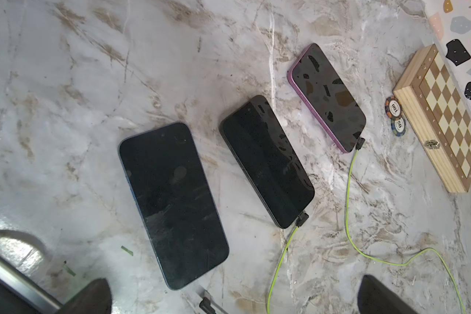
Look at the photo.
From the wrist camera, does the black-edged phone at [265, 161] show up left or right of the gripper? right
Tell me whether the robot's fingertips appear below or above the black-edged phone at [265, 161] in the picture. below
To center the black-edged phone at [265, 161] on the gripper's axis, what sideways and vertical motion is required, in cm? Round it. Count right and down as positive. 4, 5
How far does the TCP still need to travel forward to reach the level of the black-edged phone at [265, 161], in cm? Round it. 19
